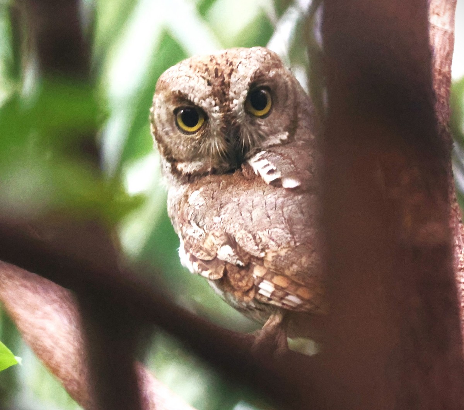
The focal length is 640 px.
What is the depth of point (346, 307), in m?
0.161
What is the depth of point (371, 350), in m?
0.163
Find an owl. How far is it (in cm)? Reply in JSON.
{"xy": [243, 180], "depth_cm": 27.3}
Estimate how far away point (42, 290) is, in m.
0.229
